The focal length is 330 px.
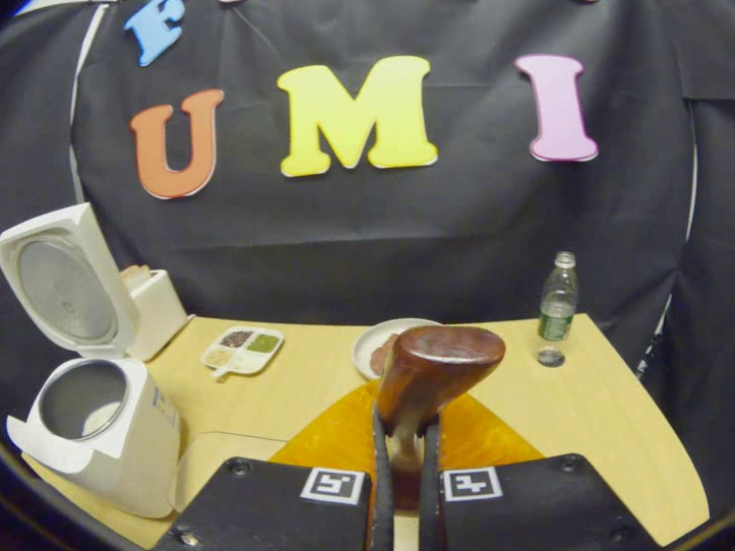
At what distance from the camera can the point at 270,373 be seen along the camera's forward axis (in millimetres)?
576

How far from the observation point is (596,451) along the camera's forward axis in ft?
0.97

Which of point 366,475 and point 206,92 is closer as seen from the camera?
point 366,475

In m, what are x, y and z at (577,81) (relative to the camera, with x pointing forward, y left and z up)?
(0.515, -0.481, 0.509)

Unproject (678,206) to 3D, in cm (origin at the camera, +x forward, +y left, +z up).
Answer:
(56.4, -83.7, 19.3)

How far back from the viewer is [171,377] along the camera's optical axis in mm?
562

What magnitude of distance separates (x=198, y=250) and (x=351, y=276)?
0.42m

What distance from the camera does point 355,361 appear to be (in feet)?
1.83

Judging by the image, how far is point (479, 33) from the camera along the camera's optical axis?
0.53 m

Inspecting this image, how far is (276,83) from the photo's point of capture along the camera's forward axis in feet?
2.07

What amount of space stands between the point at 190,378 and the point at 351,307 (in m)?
0.42

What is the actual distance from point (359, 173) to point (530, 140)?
1.281 feet

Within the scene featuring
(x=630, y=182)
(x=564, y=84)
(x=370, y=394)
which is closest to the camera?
(x=370, y=394)

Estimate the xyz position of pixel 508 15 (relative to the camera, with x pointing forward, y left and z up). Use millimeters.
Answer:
(487, -321, 707)

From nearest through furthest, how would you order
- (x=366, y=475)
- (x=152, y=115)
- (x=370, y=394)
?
(x=366, y=475), (x=370, y=394), (x=152, y=115)

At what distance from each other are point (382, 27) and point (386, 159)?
0.38 m

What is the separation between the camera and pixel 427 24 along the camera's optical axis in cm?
53.7

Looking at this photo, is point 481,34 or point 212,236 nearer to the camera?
point 481,34

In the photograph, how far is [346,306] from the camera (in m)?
0.79

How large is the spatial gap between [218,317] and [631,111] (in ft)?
4.17

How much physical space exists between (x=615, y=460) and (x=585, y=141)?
72.0 cm

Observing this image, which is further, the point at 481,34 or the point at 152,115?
the point at 152,115

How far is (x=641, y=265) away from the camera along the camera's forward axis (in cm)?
64.9
